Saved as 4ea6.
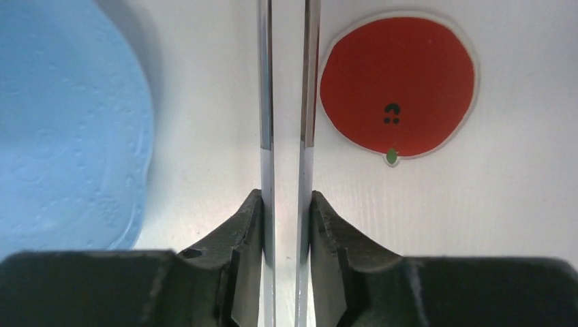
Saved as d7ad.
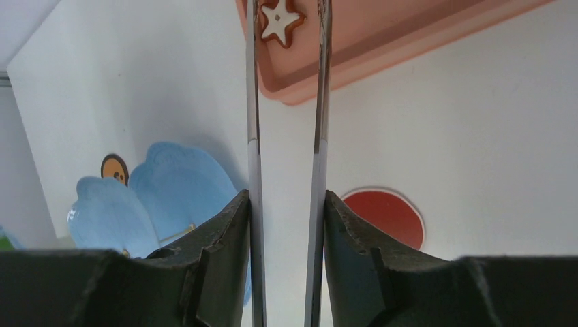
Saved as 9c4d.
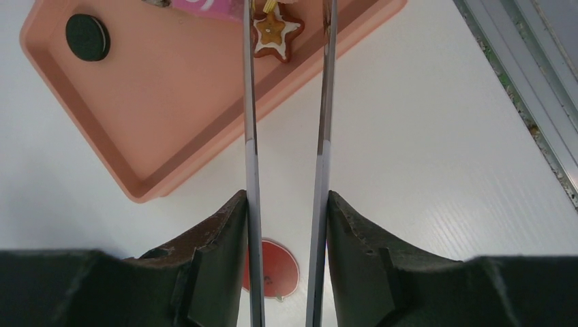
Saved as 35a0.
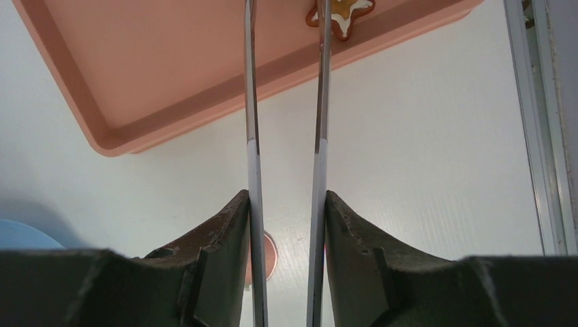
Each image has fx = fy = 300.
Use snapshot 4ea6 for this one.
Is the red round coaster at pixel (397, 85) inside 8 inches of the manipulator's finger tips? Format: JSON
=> {"result": true}
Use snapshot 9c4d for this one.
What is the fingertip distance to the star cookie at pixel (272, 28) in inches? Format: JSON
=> {"result_in": 6}
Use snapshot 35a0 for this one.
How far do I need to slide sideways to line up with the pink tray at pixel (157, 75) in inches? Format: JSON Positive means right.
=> {"right_in": -5}
